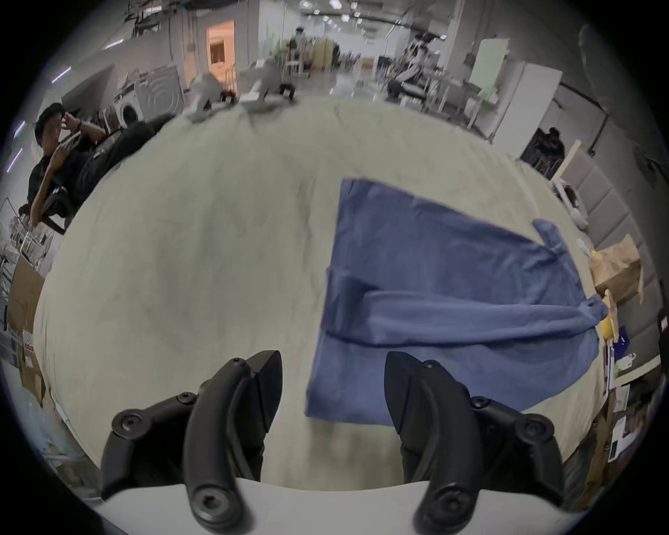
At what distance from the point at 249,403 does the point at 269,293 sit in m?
0.115

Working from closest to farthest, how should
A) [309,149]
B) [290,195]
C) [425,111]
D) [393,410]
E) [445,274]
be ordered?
[393,410], [445,274], [290,195], [309,149], [425,111]

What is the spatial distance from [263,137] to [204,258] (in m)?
0.290

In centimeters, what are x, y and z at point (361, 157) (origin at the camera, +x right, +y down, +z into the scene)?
(4.7, -19.0, 30.3)

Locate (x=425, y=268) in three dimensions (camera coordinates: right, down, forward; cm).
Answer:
(9.8, 0.0, 19.8)

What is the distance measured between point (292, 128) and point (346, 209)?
0.285 meters

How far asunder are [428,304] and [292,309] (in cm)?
12.4

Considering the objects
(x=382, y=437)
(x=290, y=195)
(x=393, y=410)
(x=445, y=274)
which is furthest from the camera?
(x=290, y=195)

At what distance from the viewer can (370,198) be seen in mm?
245

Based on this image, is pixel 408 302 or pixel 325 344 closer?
pixel 325 344

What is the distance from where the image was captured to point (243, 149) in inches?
11.53

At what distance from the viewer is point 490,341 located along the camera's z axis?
159 mm

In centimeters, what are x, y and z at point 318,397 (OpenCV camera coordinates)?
(-1.2, 9.8, 13.1)

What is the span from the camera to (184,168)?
0.262 metres

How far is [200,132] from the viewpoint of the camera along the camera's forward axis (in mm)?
351

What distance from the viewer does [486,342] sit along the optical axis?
16.0cm

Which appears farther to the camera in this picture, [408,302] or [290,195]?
[290,195]

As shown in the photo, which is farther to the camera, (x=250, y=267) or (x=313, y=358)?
(x=250, y=267)

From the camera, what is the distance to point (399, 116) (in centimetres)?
49.2

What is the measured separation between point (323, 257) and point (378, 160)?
22.7 centimetres

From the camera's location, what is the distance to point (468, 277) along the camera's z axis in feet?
0.660

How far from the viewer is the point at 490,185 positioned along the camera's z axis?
34.2 centimetres

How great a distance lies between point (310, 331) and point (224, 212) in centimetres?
17.3
